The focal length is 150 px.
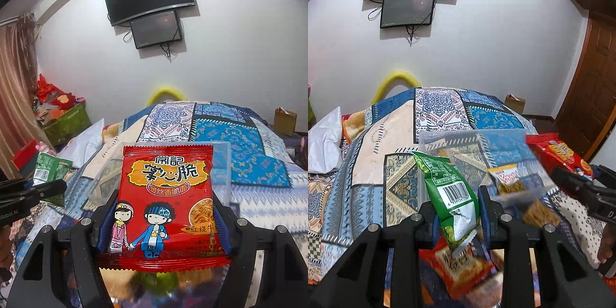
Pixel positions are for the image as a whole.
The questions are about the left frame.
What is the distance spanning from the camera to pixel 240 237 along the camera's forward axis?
59mm

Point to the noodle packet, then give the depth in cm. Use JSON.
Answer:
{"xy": [167, 201], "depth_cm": 9.6}

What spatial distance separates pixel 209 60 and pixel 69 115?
147.4 centimetres

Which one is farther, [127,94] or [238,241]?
[127,94]

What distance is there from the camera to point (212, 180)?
0.919 feet

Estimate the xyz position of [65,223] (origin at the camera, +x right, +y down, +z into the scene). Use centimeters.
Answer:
(-23.3, 17.8, 29.6)

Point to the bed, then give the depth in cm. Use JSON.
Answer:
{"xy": [261, 151], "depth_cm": 33.0}

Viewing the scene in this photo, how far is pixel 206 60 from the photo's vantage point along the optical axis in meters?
0.98

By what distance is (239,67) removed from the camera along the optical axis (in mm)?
913

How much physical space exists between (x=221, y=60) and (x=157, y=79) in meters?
0.59

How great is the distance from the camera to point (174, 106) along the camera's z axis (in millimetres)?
556

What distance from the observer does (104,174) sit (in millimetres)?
420

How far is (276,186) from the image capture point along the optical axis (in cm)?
22.4

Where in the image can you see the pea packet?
[51, 168]

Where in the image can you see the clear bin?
[223,163]

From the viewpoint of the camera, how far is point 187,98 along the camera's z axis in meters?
1.25

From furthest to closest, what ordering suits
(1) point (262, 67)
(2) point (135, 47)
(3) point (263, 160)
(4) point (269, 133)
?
(2) point (135, 47), (1) point (262, 67), (4) point (269, 133), (3) point (263, 160)

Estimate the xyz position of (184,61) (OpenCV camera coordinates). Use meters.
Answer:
(0.244, -0.784, 1.041)

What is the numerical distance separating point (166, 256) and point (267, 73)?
4.722ft

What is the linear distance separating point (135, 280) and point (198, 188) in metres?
0.15
